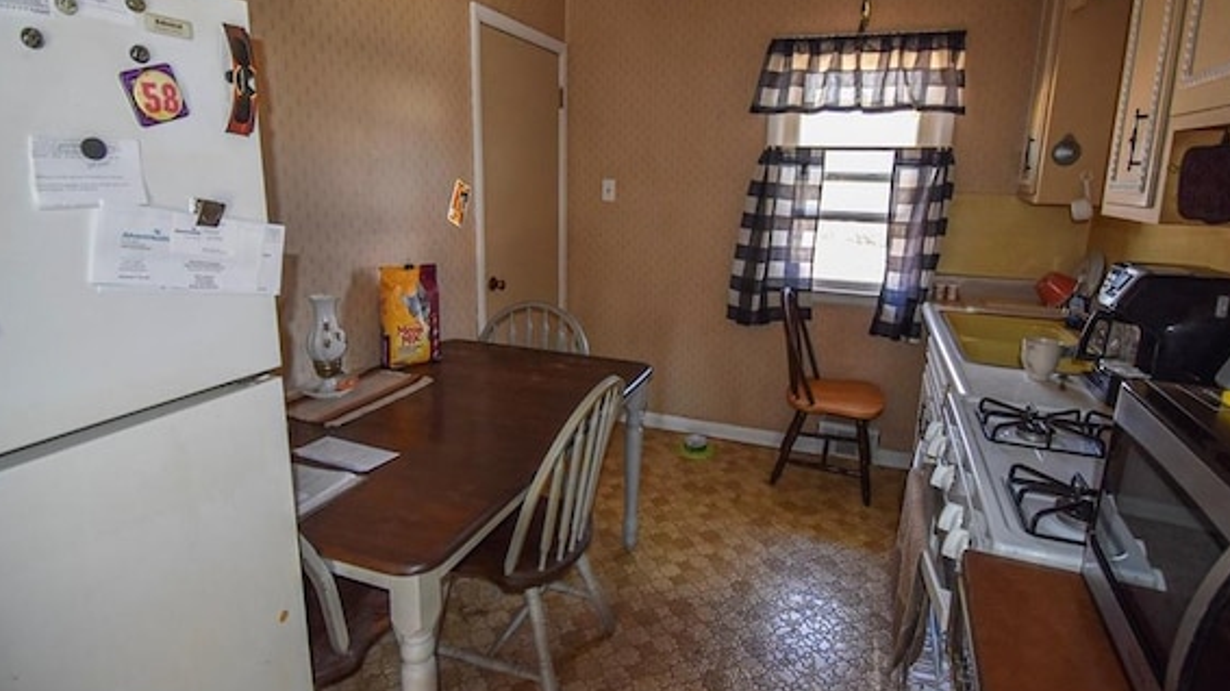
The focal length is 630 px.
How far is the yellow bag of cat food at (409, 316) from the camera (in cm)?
211.3
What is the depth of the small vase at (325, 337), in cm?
178.3
